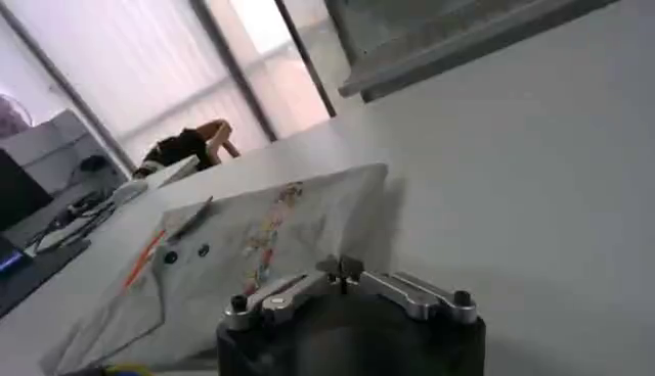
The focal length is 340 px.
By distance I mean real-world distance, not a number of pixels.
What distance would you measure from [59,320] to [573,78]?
2.137 feet

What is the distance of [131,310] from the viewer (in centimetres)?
32.3

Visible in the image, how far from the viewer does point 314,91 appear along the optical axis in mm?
1790

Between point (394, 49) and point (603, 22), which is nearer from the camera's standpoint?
point (603, 22)

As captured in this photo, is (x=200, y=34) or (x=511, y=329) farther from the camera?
(x=200, y=34)

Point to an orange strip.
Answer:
(141, 262)

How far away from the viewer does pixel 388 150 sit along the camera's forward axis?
0.39m

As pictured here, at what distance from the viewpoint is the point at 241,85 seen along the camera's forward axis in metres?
1.88

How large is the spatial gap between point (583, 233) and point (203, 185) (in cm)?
60.4

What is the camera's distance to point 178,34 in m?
1.84

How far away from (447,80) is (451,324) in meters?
0.45

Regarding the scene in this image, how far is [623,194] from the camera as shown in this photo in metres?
0.19

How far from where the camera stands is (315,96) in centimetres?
180.2

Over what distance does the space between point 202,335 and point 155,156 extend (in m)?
1.86

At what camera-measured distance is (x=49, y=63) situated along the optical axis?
216.1 cm

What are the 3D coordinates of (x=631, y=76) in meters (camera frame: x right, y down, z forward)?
(0.256, -0.101, 0.286)

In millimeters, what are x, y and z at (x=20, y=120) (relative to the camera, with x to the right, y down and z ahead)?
(-2195, -527, 2371)
